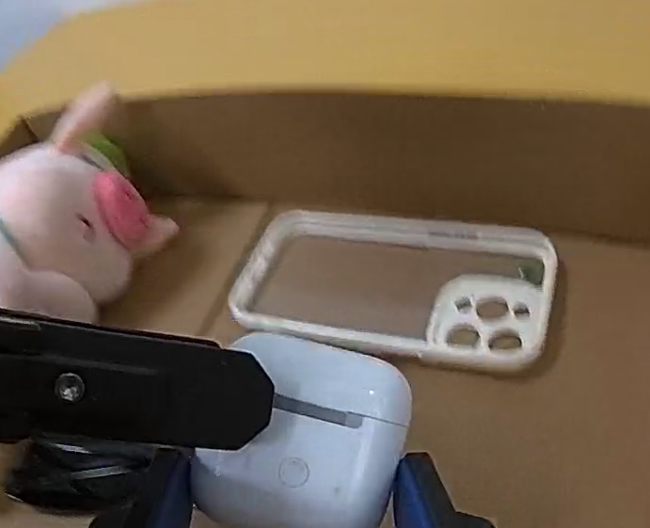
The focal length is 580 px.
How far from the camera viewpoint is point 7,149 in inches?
12.76

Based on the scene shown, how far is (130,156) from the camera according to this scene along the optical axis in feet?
1.098

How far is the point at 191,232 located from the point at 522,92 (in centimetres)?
20.5

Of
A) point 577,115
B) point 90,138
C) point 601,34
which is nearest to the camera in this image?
point 577,115

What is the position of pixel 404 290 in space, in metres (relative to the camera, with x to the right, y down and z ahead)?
(0.038, 0.012, 0.273)

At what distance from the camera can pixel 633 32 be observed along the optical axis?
421 mm

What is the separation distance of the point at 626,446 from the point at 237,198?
0.792 feet

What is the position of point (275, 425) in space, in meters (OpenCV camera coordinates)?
(-0.010, 0.033, 0.116)

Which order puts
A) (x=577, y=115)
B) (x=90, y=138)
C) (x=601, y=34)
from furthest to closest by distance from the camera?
(x=601, y=34) → (x=90, y=138) → (x=577, y=115)

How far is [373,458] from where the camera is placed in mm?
112

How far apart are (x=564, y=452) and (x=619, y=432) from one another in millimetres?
25

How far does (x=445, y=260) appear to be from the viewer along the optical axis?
0.916ft

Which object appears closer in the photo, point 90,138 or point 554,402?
point 554,402

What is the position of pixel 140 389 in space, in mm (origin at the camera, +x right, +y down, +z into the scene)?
(-30, 20, 89)

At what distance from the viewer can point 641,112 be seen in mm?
199

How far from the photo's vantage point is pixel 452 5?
1.677 feet

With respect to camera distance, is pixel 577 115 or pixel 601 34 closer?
pixel 577 115

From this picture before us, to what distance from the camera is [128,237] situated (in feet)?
0.929

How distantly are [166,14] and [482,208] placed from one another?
0.578 metres

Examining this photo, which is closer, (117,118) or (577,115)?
(577,115)

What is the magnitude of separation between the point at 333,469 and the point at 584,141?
0.591 ft

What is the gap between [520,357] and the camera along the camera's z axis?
225mm

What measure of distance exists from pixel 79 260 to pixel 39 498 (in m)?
0.116
